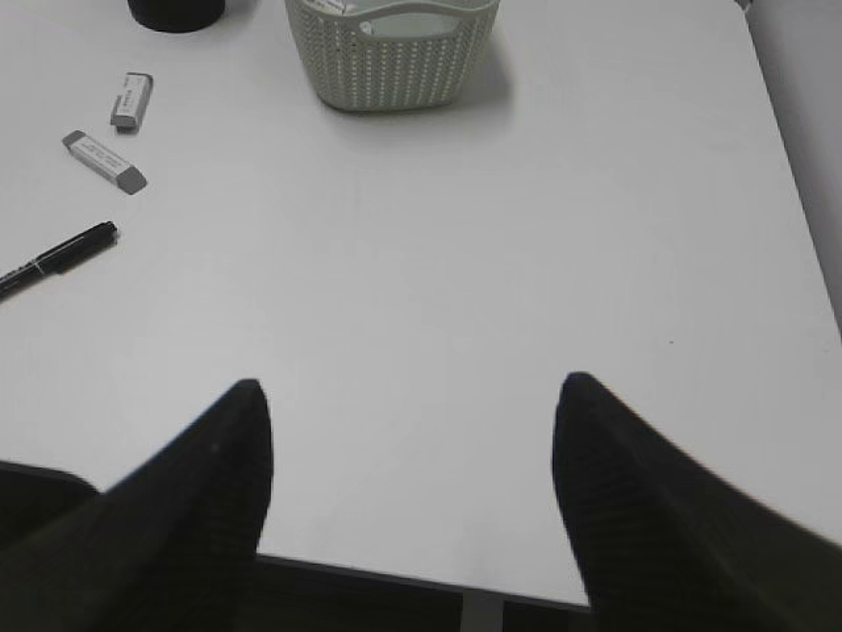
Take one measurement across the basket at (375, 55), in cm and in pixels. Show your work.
Physical size ≈ 13.0 cm
Edges: (300, 55), (480, 55)
Apparent size = 480 − 300 = 180 px
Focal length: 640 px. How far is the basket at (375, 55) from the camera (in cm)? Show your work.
Distance from the camera = focal length × physical size / apparent size = 640 × 13.0 / 180 = 46.2 cm
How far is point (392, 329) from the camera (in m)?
0.39
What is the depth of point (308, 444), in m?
0.34
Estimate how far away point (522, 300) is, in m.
0.41
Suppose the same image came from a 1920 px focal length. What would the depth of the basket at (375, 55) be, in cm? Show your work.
Distance from the camera = focal length × physical size / apparent size = 1920 × 13.0 / 180 = 138.7 cm
